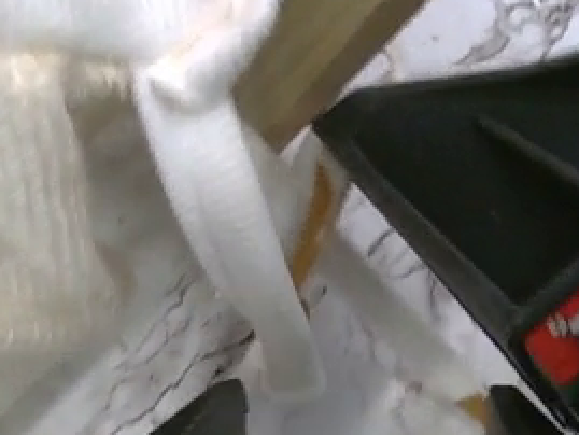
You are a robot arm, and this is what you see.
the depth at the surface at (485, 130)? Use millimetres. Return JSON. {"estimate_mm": 145}
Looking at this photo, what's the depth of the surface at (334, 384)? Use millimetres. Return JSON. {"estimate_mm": 234}
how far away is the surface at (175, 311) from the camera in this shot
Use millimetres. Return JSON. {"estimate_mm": 227}
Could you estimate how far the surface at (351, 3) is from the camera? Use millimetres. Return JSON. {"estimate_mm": 133}
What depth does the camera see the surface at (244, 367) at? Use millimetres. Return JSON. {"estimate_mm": 228}
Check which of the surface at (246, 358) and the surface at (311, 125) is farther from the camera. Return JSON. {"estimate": "surface at (246, 358)"}
